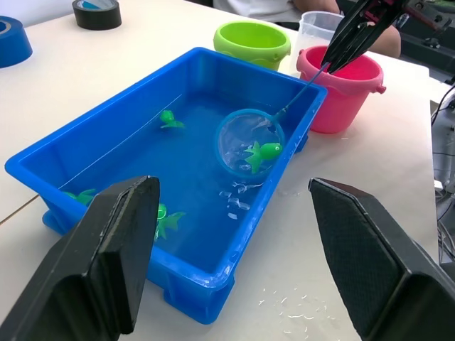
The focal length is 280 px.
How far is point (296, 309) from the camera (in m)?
0.21
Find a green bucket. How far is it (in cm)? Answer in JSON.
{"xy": [257, 42], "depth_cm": 42.6}
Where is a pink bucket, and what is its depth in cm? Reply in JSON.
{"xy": [350, 85], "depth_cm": 29.2}
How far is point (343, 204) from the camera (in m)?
0.07
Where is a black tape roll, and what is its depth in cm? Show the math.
Location: (95, 18)
Opposite edges: (75, 15), (120, 15)
Apparent size = 120 - 75 = 45 px
Actual size ≈ 8.6 cm
Depth = focal length · actual size / apparent size = 280 · 8.6 / 45 = 53.5 cm
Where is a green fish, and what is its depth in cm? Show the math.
Location: (269, 150)
Opposite edges: (248, 163), (274, 142)
Apparent size = √((274 - 248)² + (163 - 142)²) = 33 px
Actual size ≈ 3.3 cm
Depth = focal length · actual size / apparent size = 280 · 3.3 / 33 = 28.0 cm
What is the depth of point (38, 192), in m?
0.19
